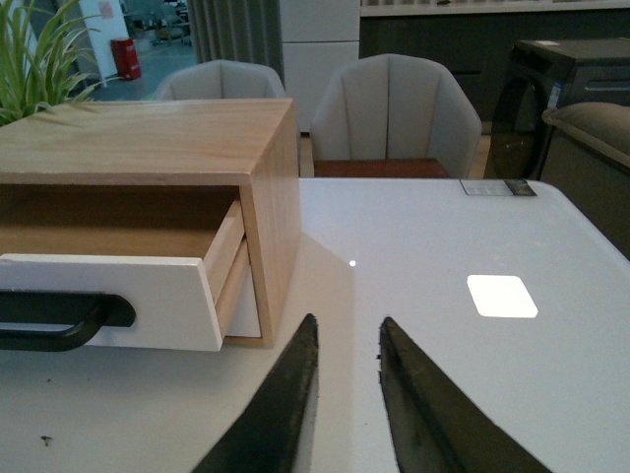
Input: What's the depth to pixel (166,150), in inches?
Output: about 15.1 in
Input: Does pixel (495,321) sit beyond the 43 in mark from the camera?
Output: no
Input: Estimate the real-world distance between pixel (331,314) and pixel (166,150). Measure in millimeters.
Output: about 274 mm
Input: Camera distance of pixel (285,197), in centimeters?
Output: about 49.9 cm
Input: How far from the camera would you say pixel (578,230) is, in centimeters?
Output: about 66.7 cm
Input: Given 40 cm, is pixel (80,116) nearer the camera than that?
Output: no
